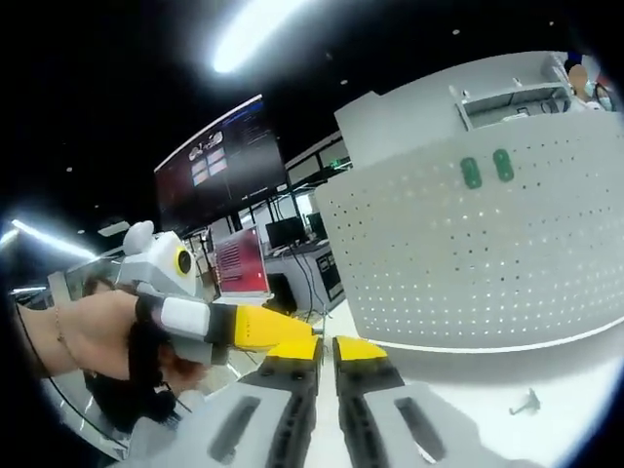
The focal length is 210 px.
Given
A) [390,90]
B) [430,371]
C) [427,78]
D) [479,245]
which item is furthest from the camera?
[390,90]

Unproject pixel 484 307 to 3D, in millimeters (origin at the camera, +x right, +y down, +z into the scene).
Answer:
(258, 110, 246)

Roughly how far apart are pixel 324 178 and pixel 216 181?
3.67 meters

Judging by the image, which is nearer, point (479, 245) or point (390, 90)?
point (479, 245)

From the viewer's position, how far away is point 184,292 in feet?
0.50

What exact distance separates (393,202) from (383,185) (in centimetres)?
3.1

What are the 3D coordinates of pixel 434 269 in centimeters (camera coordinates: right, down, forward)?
(17.7, 4.8, 29.6)

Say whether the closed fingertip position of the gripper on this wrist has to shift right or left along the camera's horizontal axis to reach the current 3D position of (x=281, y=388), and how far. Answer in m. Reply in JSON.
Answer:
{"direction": "left", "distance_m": 0.026}

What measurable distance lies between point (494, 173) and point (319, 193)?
321 millimetres

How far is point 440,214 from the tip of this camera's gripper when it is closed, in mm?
231

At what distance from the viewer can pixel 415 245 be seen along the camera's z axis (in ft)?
1.01

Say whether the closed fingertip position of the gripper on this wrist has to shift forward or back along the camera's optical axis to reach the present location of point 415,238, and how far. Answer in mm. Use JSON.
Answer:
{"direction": "forward", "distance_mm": 177}

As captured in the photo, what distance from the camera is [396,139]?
2.41m

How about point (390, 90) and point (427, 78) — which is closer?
point (427, 78)

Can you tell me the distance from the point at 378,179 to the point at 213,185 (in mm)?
550

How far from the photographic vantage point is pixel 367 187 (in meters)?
0.34

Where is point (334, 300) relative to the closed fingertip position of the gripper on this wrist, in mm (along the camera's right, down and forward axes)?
(125, 725, 2414)

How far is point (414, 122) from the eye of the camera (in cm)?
218.8

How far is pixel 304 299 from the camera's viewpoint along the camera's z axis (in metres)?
2.55

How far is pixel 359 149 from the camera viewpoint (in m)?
2.73

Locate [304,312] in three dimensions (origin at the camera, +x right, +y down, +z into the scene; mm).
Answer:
(-250, 939, 2527)

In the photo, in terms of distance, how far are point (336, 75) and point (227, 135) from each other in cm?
218.1

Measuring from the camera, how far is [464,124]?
1787mm

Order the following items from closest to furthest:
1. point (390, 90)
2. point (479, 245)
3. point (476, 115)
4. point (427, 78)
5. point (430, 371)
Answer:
point (479, 245), point (430, 371), point (476, 115), point (427, 78), point (390, 90)

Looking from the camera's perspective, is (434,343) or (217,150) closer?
(434,343)

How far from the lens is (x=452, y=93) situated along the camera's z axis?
135.2 centimetres

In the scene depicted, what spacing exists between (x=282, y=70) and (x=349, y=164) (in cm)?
218.2
